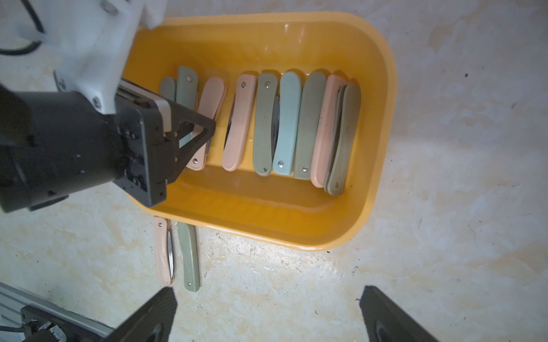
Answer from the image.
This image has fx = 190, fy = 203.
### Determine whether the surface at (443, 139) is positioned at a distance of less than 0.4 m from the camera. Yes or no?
Yes.

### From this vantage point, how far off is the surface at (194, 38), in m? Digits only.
0.174

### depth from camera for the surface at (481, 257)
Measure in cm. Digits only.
18.3

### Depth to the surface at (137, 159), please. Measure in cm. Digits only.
11.9

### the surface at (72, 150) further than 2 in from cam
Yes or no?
Yes.

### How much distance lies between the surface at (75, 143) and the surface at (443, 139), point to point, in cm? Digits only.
27.1

